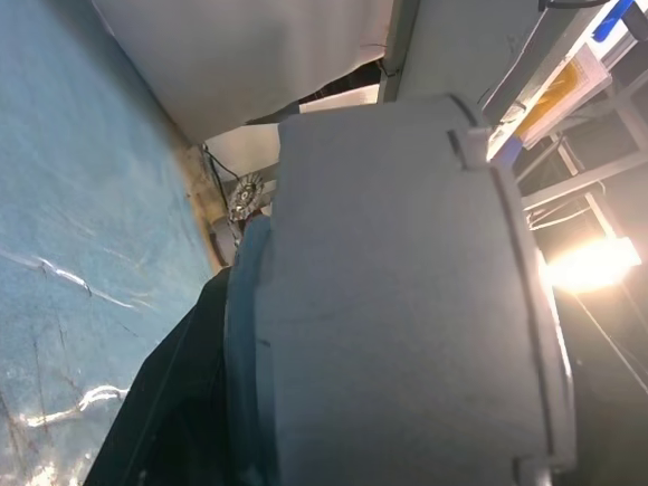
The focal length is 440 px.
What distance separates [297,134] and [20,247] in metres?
0.180

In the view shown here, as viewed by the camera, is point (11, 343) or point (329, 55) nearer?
point (11, 343)

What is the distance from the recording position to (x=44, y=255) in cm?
21.1

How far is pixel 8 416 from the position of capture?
0.488 feet

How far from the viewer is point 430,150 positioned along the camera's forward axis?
0.070 meters

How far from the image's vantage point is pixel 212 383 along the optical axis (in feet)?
0.208

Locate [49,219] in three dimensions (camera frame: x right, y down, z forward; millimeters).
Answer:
(-145, -12, 229)

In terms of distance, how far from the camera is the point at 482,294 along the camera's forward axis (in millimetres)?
61

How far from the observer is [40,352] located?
7.05 inches

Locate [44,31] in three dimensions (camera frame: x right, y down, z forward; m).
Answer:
(-0.213, -0.161, 0.331)

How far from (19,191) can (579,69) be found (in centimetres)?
64.2

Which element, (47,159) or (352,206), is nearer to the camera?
(352,206)

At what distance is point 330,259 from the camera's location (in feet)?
0.208

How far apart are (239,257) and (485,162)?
0.139ft

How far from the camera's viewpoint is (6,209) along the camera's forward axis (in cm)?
19.6

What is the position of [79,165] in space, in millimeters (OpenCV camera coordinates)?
(-165, -52, 295)

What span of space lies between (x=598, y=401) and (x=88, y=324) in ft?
0.750

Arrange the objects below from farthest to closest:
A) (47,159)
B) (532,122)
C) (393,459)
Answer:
1. (532,122)
2. (47,159)
3. (393,459)

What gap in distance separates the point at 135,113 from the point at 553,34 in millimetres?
436

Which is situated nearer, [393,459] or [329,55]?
[393,459]

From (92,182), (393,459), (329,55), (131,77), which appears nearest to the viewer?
(393,459)

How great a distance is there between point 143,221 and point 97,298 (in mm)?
143

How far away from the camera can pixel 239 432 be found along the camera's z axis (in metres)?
0.064
